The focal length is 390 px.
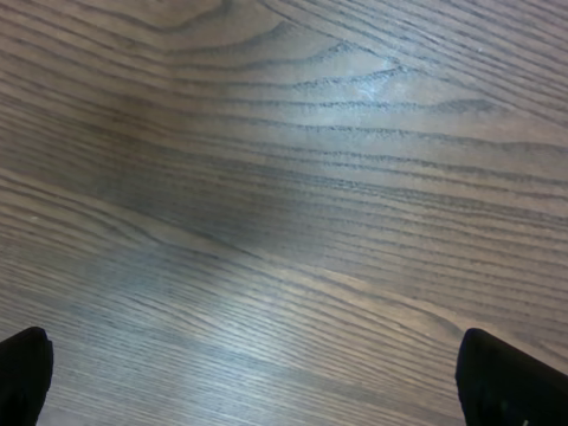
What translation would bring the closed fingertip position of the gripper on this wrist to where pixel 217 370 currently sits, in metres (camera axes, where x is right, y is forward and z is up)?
(-0.035, 0.154, -0.070)

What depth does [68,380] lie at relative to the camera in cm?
24.3

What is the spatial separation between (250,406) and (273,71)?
214 millimetres

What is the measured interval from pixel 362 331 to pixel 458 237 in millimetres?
82

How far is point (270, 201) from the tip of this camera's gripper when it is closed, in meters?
0.131

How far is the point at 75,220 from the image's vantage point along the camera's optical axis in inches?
8.34

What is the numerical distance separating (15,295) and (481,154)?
0.286m

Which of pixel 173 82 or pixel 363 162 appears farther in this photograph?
pixel 363 162

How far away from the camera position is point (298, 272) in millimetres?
233

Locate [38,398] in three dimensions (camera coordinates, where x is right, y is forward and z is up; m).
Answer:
(-0.057, 0.083, -0.043)

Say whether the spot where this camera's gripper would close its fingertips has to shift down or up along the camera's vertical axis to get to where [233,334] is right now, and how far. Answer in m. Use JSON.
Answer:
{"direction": "down", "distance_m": 0.043}

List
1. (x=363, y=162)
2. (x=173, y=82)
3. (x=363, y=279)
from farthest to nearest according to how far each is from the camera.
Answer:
(x=363, y=279)
(x=363, y=162)
(x=173, y=82)

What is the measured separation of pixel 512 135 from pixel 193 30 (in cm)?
17.9

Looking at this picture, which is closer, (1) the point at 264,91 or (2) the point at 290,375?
(1) the point at 264,91

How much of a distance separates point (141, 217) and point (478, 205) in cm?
19.4

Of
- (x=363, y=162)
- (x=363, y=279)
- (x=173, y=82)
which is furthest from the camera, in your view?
(x=363, y=279)

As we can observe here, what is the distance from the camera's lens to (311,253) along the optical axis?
0.230m

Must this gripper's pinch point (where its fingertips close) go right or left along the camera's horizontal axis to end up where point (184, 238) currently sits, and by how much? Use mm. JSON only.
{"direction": "left", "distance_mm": 49}

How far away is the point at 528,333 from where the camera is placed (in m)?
0.258

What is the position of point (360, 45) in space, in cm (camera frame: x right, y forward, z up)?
(3.8, 19.9, 8.5)

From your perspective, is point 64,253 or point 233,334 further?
point 233,334

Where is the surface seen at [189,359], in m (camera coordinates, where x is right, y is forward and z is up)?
(-0.061, 0.245, -0.095)

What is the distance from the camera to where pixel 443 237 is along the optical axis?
9.21 inches

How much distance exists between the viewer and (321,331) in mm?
246

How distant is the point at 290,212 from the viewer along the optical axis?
221 millimetres

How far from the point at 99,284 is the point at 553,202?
0.887ft

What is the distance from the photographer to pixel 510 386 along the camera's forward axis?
0.078m
